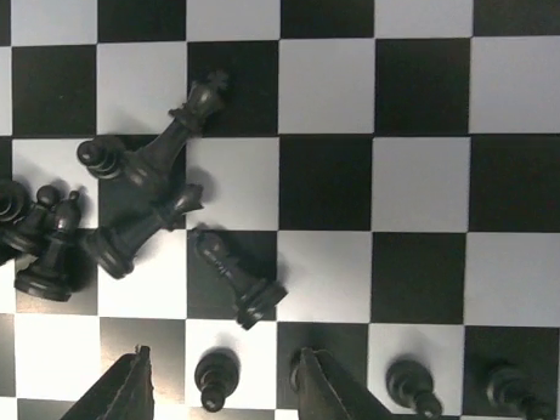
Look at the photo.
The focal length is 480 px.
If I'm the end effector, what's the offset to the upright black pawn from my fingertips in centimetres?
left 0.3 centimetres, down 4.6 centimetres, forward 4.5 centimetres

